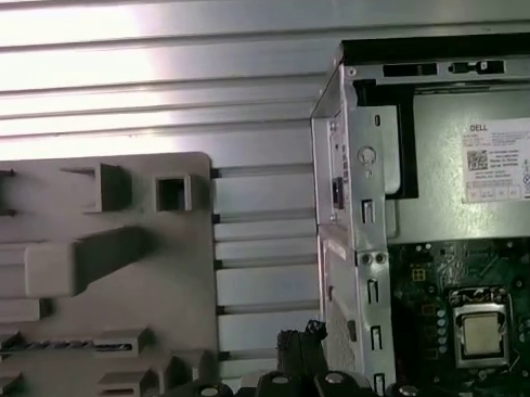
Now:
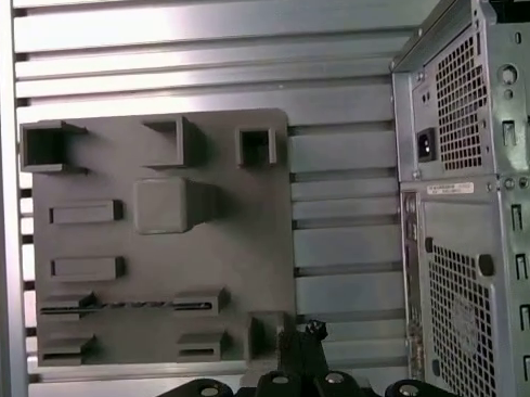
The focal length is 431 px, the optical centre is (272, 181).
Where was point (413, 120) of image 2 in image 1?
[330, 165]
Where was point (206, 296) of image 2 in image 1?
[126, 337]
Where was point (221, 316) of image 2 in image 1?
[142, 356]
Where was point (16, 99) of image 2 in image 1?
out of view
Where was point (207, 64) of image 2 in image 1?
[136, 107]
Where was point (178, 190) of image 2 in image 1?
[66, 255]
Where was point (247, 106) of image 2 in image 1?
[172, 149]
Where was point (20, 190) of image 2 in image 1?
out of view
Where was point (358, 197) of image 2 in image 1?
[279, 238]
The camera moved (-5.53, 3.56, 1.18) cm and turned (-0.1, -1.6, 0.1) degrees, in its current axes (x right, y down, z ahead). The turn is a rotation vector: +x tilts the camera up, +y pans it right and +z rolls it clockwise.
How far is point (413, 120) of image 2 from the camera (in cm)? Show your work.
Same point in image 1: (330, 165)
Lens distortion: small
Corrected for the turn = (330, 165) rotated by (0.1, 1.6, -0.1) degrees = (342, 164)
Shift in x = 342 - 413 = -71 px
Pixels from centre = 342 - 272 = 70 px
Depth = (focal length * move right - pixels from centre * move ahead) / shift = (431 * (-5.53) - 70 * 1.18) / (-71) = (-2383.43 - 82.6) / (-71) = -2466.03 / (-71) = 34.7 cm
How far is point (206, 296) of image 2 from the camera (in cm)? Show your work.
Same point in image 1: (126, 337)
Lens distortion: small
Corrected for the turn = (126, 337) rotated by (0.1, 1.6, -0.1) degrees = (140, 335)
Shift in x = 140 - 206 = -66 px
Pixels from centre = 140 - 272 = -132 px
Depth = (focal length * move right - pixels from centre * move ahead) / shift = (431 * (-5.53) - (-132) * 1.18) / (-66) = (-2383.43 - (-155.76)) / (-66) = -2227.67 / (-66) = 33.8 cm
